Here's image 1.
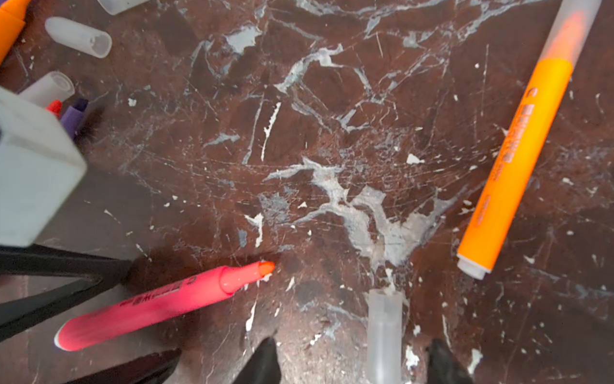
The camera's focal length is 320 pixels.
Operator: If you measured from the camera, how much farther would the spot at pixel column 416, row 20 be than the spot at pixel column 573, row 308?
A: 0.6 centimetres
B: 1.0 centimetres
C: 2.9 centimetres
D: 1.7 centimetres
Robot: C: 2.9 centimetres
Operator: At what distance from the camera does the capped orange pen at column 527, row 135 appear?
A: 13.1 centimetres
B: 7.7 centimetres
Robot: A: 13.1 centimetres
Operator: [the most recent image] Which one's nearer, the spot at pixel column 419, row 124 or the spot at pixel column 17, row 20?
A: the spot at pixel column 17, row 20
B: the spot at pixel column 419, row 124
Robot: B: the spot at pixel column 419, row 124
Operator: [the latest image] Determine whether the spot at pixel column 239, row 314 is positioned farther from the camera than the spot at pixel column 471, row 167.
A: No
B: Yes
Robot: B: Yes
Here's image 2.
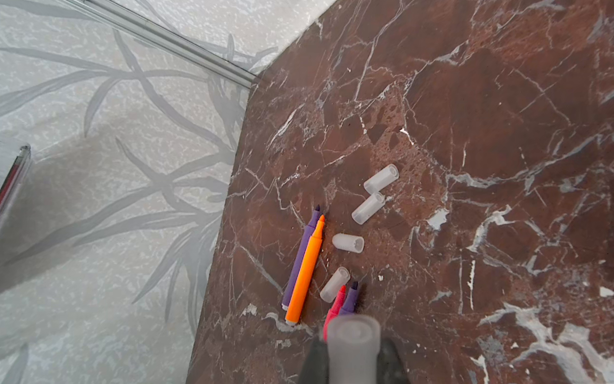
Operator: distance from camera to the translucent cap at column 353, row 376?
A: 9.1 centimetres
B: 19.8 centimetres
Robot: A: 9.1 centimetres
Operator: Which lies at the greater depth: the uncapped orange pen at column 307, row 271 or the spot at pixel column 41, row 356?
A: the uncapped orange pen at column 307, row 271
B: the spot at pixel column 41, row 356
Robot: B: the spot at pixel column 41, row 356
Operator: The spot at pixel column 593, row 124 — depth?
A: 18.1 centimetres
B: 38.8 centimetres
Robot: A: 18.1 centimetres
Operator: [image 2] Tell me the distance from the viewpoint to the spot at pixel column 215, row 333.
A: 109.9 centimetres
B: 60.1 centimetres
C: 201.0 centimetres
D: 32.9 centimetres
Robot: B: 60.1 centimetres
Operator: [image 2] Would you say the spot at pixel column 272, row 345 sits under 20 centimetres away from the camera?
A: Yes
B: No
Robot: B: No
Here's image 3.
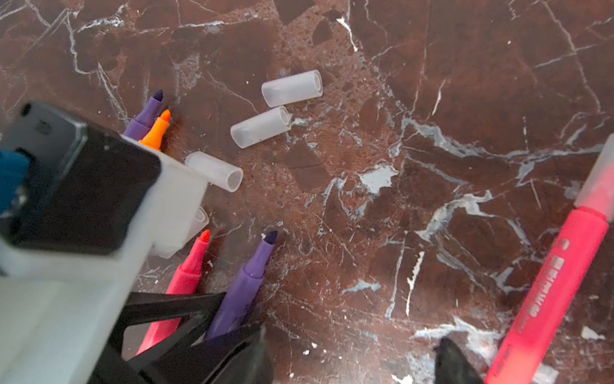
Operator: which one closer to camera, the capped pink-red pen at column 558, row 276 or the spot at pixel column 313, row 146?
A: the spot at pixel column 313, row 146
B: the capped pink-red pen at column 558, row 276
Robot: B: the capped pink-red pen at column 558, row 276
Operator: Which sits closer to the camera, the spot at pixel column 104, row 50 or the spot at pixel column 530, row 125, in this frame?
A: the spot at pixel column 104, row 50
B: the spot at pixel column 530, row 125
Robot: B: the spot at pixel column 530, row 125
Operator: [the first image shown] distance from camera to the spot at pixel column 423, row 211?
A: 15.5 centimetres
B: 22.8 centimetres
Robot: A: 15.5 centimetres
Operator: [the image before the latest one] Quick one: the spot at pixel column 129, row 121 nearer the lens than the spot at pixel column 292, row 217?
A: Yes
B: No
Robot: B: No
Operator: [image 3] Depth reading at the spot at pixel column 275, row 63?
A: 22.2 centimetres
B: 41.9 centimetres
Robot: A: 22.2 centimetres
